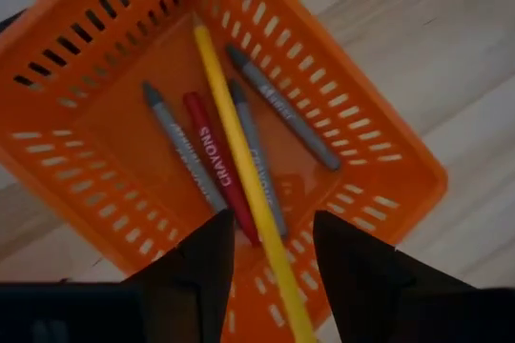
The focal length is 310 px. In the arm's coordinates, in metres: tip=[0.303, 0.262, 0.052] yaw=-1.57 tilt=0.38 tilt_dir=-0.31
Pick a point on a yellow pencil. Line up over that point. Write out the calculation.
Yellow pencil: pixel (284, 275)
Going straight down, the gripper lands at: (259, 211)
Gap right in the picture ~ 0.004 m
Gap up in the picture ~ -0.020 m
Picture right, in the arm's axes = (cos(yaw), sin(yaw)) = (cos(-1.57), sin(-1.57)) = (0.001, -1.000)
Picture up, in the arm's axes = (-sin(yaw), cos(yaw)) = (1.000, 0.001)
Move = gap right * picture right + gap up * picture up = 0.004 * (0.001, -1.000) + (-0.020) * (1.000, 0.001) = (-0.020, -0.004) m
New position = tip + move = (0.303, 0.262) + (-0.020, -0.004) = (0.283, 0.258) m
Distance to move = sqrt((-0.020)**2 + (-0.004)**2) = 0.02040 m
Lined up to begin with (within 0.02 m)? 0.02040 >= 0.02, so no
